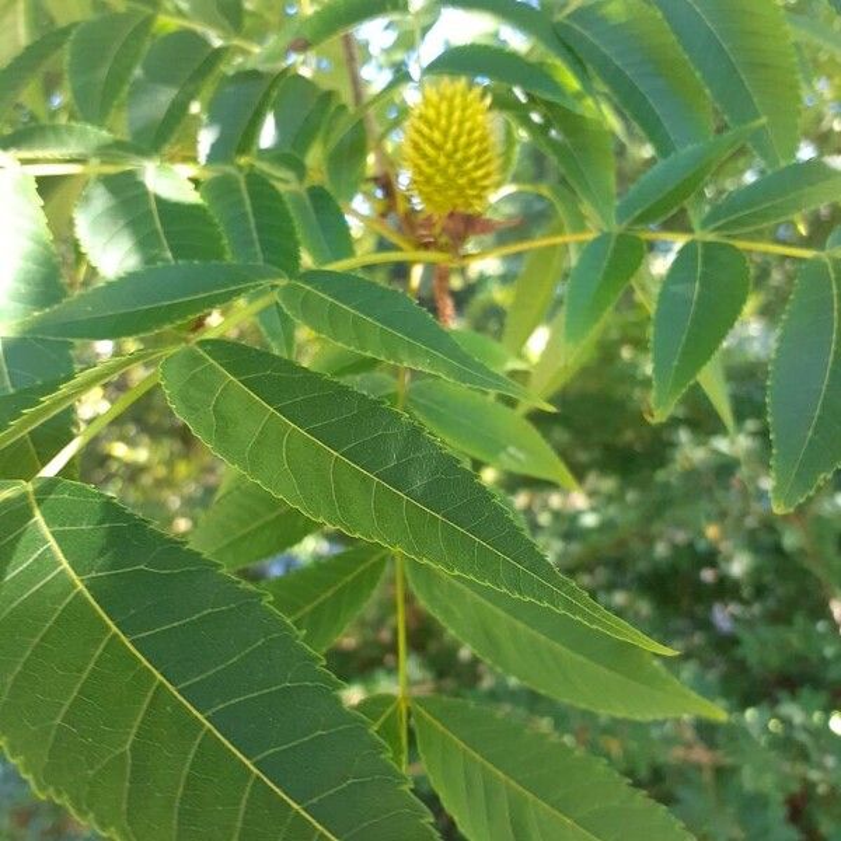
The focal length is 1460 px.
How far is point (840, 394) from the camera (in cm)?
26.8
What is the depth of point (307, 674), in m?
0.213
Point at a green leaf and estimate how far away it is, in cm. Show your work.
Pixel: (363, 471)
Edge pixels: (170, 358), (666, 652)
Size in the image = sqrt((666 - 170)**2 + (652 - 358)**2) = 577 px
Physical size ~ 9.0 cm
Depth = focal length * physical size / size in the image = 1460 * 9.0 / 577 = 22.8 cm
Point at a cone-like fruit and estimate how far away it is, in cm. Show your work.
Pixel: (452, 149)
Edge pixels: (449, 79), (454, 210)
Size in the image = sqrt((454 - 449)**2 + (210 - 79)**2) = 131 px
Physical size ~ 3.0 cm
Depth = focal length * physical size / size in the image = 1460 * 3.0 / 131 = 33.4 cm
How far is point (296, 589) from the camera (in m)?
0.299
